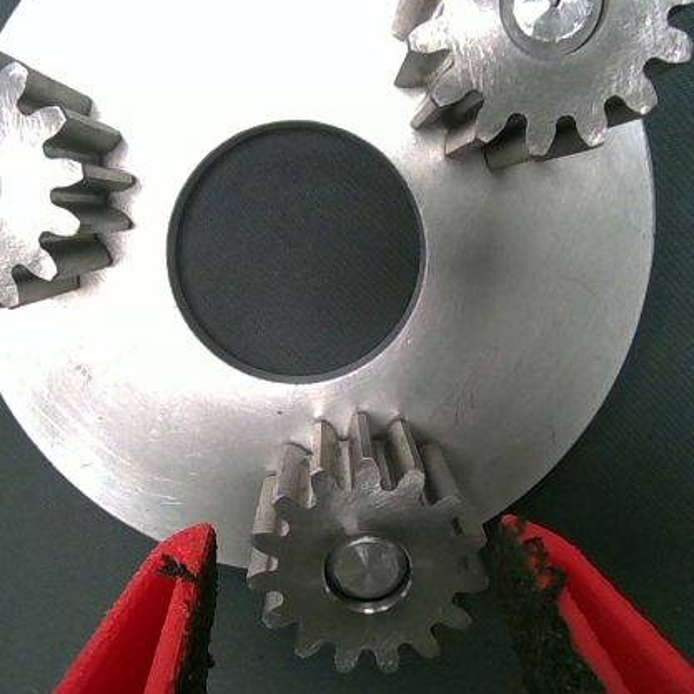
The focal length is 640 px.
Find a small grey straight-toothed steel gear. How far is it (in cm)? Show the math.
Pixel: (520, 60)
Endpoints: (400, 71), (656, 71)
Size in the image = 656 - 400 = 256 px
True size: about 3.8 cm
Distance = focal length * true size / size in the image = 640 * 3.8 / 256 = 9.5 cm
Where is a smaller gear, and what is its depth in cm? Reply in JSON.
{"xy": [368, 541], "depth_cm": 10.6}
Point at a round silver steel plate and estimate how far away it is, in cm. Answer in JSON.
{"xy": [501, 363], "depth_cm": 12.8}
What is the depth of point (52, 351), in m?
0.131
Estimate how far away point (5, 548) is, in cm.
14.9
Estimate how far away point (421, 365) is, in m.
0.129
